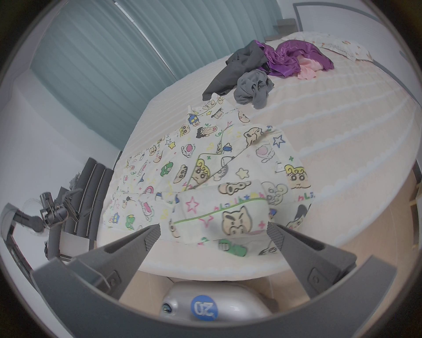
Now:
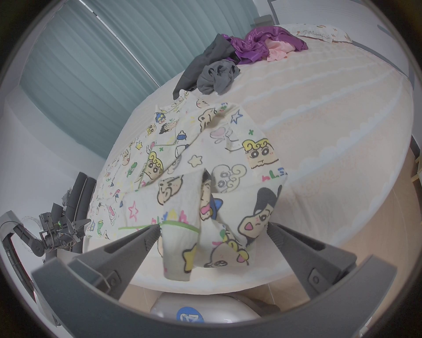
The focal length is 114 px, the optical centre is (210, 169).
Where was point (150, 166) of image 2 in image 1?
[198, 171]
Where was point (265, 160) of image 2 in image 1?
[301, 184]
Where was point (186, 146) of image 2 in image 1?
[232, 158]
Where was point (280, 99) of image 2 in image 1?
[312, 129]
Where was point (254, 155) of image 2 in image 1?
[293, 178]
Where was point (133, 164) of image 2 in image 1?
[169, 164]
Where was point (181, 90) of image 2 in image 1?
[214, 94]
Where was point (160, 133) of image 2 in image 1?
[197, 136]
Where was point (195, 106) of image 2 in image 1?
[238, 120]
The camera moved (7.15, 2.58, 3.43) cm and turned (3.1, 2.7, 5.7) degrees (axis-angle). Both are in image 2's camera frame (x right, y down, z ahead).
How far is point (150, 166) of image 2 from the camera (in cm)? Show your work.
In image 1: (198, 171)
Lens distortion: too large to triangulate
Depth by eye ≈ 18.6 cm
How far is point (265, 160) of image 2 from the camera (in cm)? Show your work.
In image 1: (301, 184)
Lens distortion: too large to triangulate
Depth by eye ≈ 10.9 cm
